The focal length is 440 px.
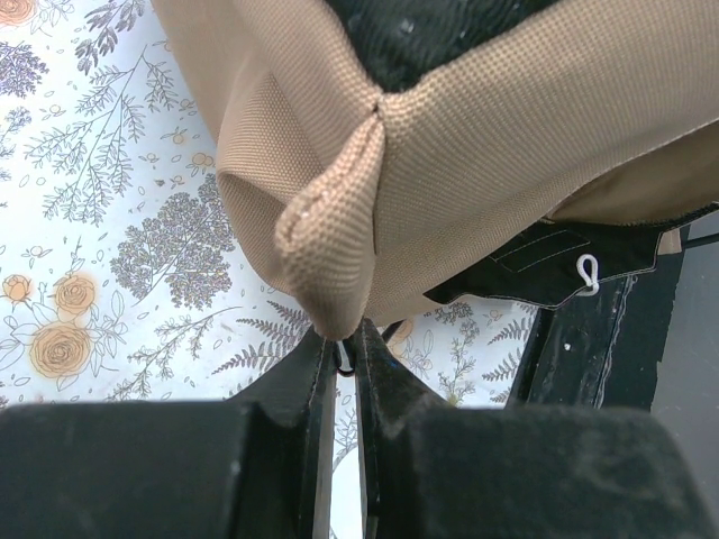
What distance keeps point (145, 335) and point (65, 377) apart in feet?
0.197

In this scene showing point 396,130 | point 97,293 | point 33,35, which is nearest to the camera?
point 396,130

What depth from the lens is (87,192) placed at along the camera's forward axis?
0.340 m

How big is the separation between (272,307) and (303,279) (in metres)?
0.281

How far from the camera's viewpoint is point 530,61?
0.248 feet

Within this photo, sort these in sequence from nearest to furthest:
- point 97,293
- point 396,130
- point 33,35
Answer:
point 396,130, point 97,293, point 33,35

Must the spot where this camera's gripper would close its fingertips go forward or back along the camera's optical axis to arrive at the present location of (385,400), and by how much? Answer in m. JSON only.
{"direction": "back", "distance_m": 0.071}

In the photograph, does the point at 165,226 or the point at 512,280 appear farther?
the point at 165,226

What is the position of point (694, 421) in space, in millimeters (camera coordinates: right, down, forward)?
(323, 139, 409)

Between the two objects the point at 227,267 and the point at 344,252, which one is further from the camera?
the point at 227,267

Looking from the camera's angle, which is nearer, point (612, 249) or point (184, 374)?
point (612, 249)

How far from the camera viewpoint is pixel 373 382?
9.0 centimetres

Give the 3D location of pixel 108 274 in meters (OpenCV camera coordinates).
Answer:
(-0.183, 0.001, 0.331)

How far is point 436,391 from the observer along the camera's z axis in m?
0.084

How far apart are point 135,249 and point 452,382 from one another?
0.905 ft

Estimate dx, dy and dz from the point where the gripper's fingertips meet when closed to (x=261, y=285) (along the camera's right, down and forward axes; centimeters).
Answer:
(-7.0, -0.8, 20.4)

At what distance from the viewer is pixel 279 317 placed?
35.1 centimetres

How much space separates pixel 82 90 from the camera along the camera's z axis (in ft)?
1.167

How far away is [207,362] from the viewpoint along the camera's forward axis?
333mm

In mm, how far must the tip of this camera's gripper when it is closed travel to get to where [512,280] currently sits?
156

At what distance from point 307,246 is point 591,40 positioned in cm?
6.2

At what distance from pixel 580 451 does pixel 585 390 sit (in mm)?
421

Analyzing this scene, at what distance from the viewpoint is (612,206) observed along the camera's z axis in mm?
270

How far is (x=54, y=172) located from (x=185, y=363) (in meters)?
0.181

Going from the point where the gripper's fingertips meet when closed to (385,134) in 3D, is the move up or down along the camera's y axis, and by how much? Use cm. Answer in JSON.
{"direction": "up", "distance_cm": 4.1}

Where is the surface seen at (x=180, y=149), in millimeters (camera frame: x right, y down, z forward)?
(-141, -102, 362)

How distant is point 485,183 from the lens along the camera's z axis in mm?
92
